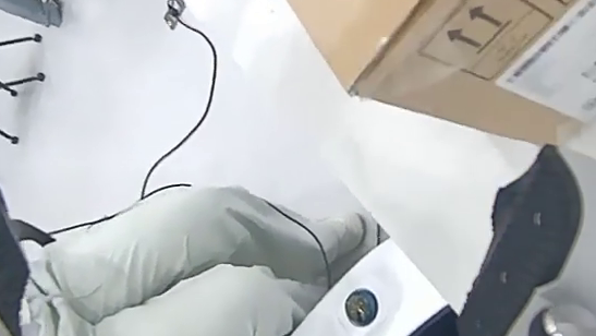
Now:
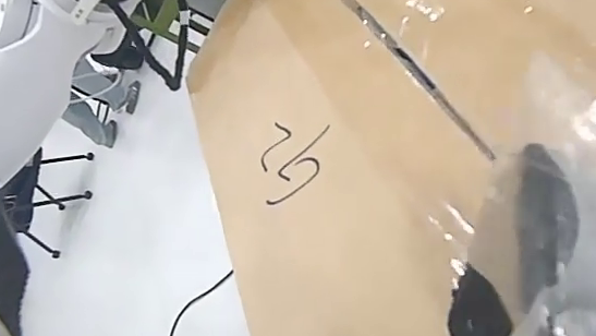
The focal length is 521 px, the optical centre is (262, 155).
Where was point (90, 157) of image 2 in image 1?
[38, 39]
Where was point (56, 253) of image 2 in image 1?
[14, 139]
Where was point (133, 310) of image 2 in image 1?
[102, 180]
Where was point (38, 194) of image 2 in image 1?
out of view
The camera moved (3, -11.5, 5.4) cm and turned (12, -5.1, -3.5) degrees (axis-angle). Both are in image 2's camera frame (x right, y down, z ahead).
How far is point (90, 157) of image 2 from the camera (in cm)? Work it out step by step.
Same point in image 1: (38, 39)
Lens distortion: small
With the camera's turn undone = (38, 39) rotated by (-12, 5.1, 3.5) degrees = (100, 141)
Shift in y = 141 - 157 = -16 px
Pixels from centre = 141 - 155 = -14 px
Depth = (focal length * move down - pixels from centre * move ahead) / shift = (521 * (-11.5) - (-14) * 5.4) / (-16) = (-5991.5 - (-75.6)) / (-16) = -5915.9 / (-16) = 369.7 cm
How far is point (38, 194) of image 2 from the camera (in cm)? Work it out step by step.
Same point in image 1: out of view, so can't triangulate
Estimated depth ≈ 368.7 cm
